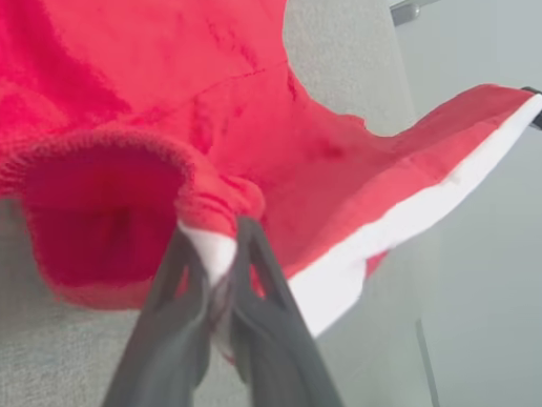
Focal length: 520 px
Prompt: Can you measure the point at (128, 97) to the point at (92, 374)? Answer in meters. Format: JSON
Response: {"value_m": 0.110}

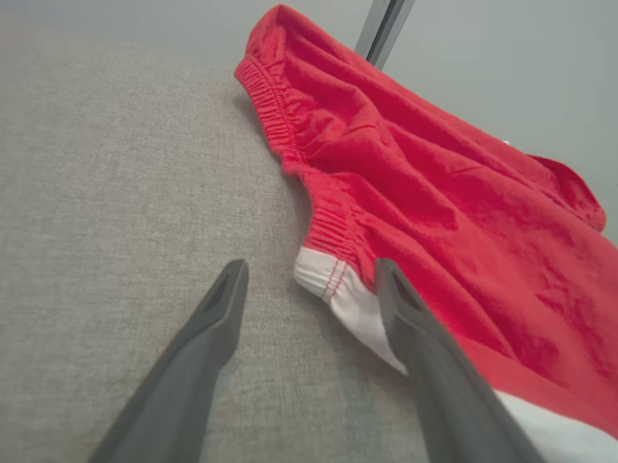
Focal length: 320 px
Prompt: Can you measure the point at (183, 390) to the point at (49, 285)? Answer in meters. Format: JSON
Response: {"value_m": 0.066}

